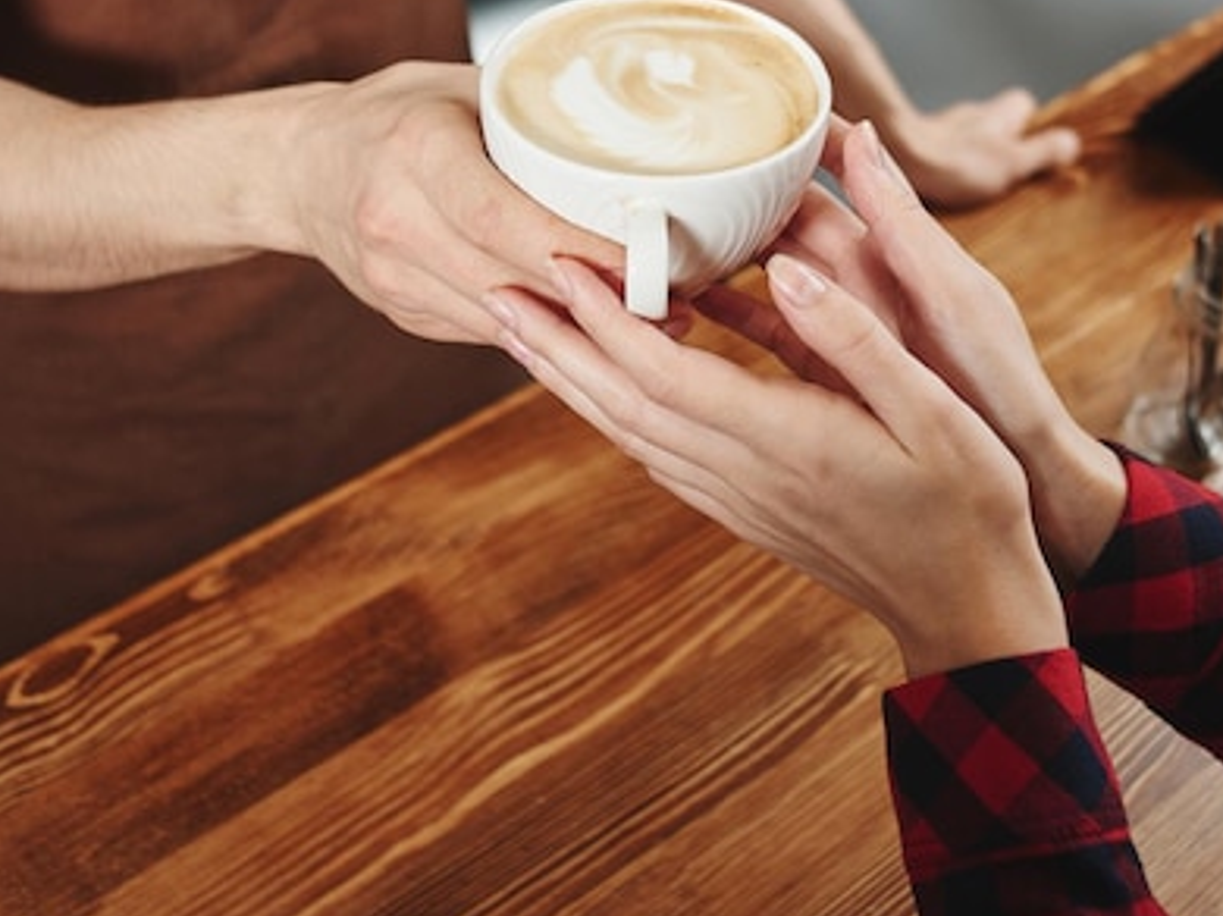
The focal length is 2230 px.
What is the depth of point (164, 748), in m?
0.721
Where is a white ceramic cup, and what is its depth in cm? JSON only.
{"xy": [660, 130], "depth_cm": 64.7}
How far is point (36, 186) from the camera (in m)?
0.766
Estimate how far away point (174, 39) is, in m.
0.905
